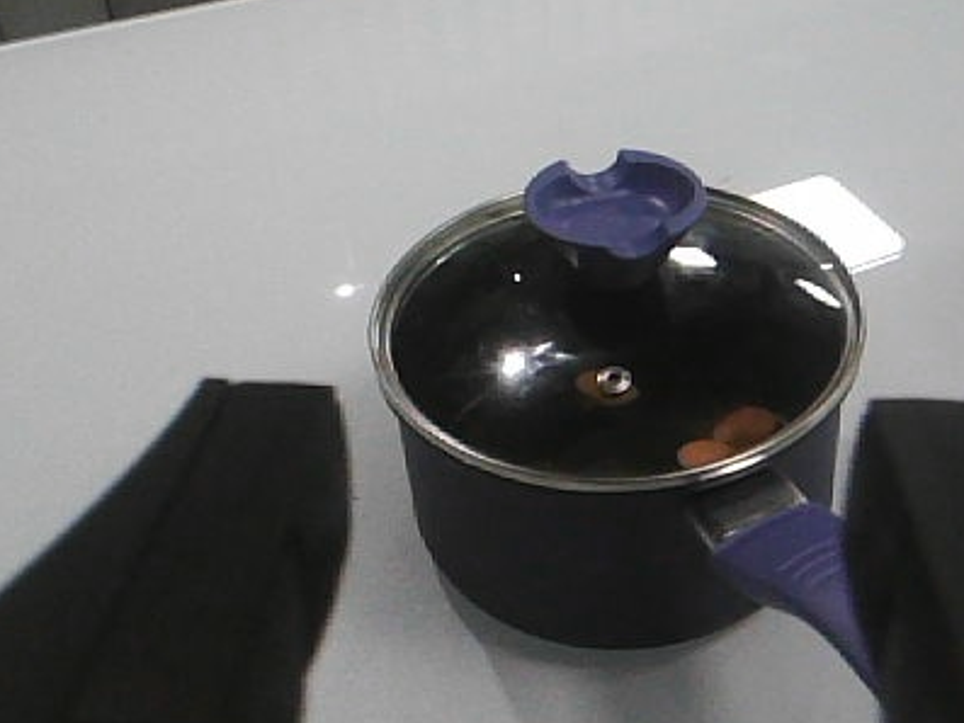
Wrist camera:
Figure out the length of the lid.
About 16.8 cm.
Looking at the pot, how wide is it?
Looks like 13.8 cm.
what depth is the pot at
It's roughly 40.0 cm from the lens.
